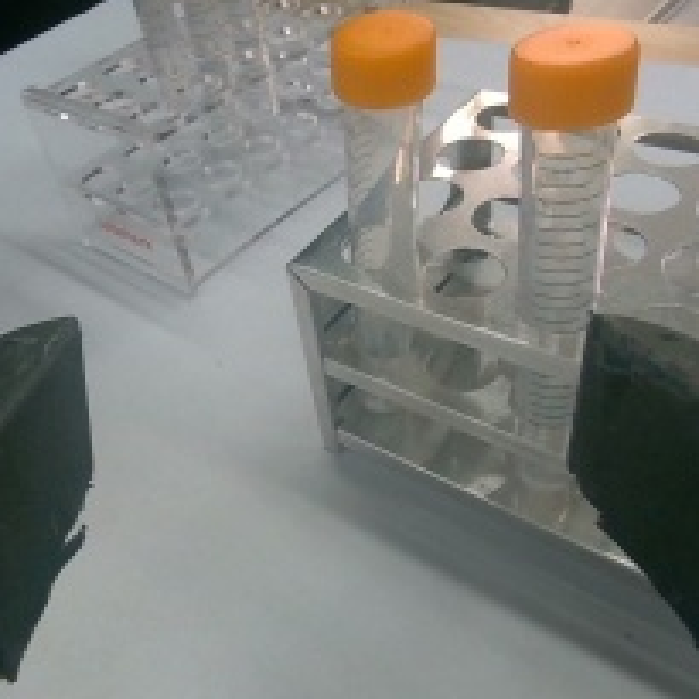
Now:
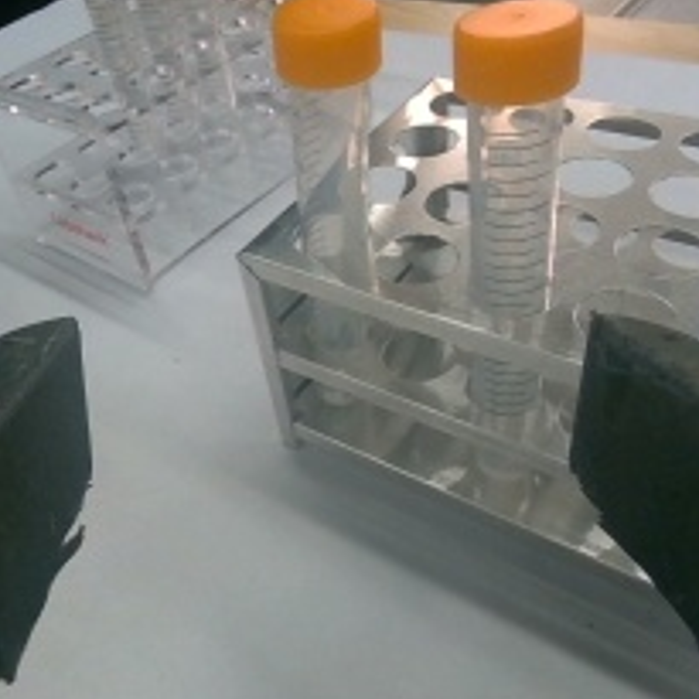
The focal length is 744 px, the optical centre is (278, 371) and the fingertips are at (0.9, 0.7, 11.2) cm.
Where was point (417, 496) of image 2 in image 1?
[456, 503]
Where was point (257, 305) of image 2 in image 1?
[304, 313]
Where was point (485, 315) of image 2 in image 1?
[532, 330]
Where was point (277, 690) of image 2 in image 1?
[317, 690]
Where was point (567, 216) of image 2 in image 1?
[615, 233]
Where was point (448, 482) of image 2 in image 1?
[487, 490]
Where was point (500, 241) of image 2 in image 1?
[549, 258]
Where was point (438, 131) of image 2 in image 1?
[483, 144]
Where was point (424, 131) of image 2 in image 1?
[469, 144]
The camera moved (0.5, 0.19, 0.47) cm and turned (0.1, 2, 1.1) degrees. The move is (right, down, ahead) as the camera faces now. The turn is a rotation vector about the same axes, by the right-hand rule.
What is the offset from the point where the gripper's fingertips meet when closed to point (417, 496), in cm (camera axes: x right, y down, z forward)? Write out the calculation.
Same point in image 1: (456, 503)
Lens distortion: small
Corrected for the turn = (456, 503) rotated by (-0.1, -2, -1.1) degrees = (431, 500)
Parallax in x = 431 - 417 = 14 px
Pixels from centre = 431 - 278 = 153 px
Depth = (focal length × move right - pixels from centre × move ahead) / parallax = (744 × 0.5 - 153 × 0.47) / 14 = (372 - 71.91) / 14 = 300.09 / 14 = 21.4 cm
Right of the camera = (x - centre x) × depth / focal length = (417 - 278) × 21.4 / 744 = 4.0 cm
Down from the camera = (y - centre y) × depth / focal length = (496 - 371) × 21.4 / 744 = 3.6 cm
From the fingertips = (right, down, depth) - fingertips = (4.0, 3.6, 21.4) - (0.9, 0.7, 11.2) = (3.1, 2.9, 10.2) cm
Between the fingers? no
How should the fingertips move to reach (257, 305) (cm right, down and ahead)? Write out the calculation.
Same point in image 1: (304, 313)
Lens distortion: small
Corrected for the turn = (304, 313) rotated by (-0.1, -2, -1.1) degrees = (277, 314)
Parallax in x = 277 - 257 = 20 px
Pixels from centre = 277 - 278 = -1 px
Depth = (focal length × move right - pixels from centre × move ahead) / parallax = (744 × 0.5 - (-1) × 0.47) / 20 = (372 - (-0.47)) / 20 = 372.47 / 20 = 18.6 cm
Right of the camera = (x - centre x) × depth / focal length = (257 - 278) × 18.6 / 744 = -0.5 cm
Down from the camera = (y - centre y) × depth / focal length = (305 - 371) × 18.6 / 744 = -1.7 cm
From the fingertips = (right, down, depth) - fingertips = (-0.5, -1.7, 18.6) - (0.9, 0.7, 11.2) = (-1.4, -2.4, 7.4) cm
Between the fingers? no
